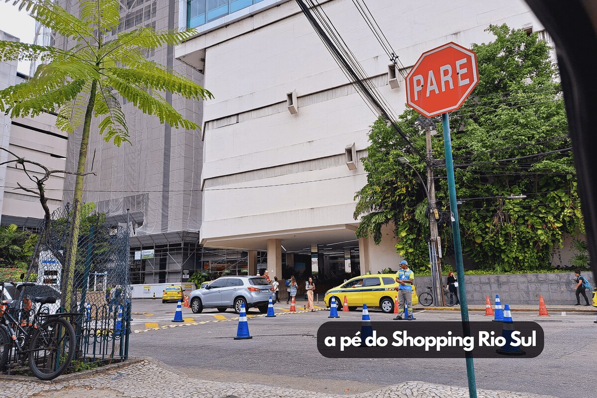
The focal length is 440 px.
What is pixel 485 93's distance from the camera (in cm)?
2420

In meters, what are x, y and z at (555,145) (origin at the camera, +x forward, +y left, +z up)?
(21.00, -12.25, 2.55)

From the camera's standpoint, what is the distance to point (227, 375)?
719cm

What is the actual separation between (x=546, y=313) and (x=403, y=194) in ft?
32.6

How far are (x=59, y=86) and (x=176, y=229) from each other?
39148 millimetres

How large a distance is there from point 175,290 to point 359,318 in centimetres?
2229

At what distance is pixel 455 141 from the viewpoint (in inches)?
907

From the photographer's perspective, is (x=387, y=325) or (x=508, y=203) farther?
(x=508, y=203)

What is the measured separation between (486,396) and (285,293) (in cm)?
2929

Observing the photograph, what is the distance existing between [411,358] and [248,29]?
33198 mm

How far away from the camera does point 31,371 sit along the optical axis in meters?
6.83

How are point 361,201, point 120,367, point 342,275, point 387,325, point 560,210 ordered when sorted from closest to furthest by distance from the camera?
point 120,367 → point 387,325 → point 560,210 → point 361,201 → point 342,275

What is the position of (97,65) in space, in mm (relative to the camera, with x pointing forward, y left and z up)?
(7512, 3418, 2266)

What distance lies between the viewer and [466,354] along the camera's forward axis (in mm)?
3783

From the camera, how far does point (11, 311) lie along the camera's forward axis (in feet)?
25.4

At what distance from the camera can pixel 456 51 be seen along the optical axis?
14.4 feet

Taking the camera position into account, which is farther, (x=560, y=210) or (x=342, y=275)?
(x=342, y=275)

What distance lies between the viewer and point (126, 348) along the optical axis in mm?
7938

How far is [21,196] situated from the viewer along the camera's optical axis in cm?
5784

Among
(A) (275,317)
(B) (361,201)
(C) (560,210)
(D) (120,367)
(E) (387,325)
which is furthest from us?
(B) (361,201)

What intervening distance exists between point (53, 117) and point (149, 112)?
64991mm

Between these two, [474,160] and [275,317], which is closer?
[275,317]

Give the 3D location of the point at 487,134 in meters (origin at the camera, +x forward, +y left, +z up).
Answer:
(22.50, -9.63, 3.31)
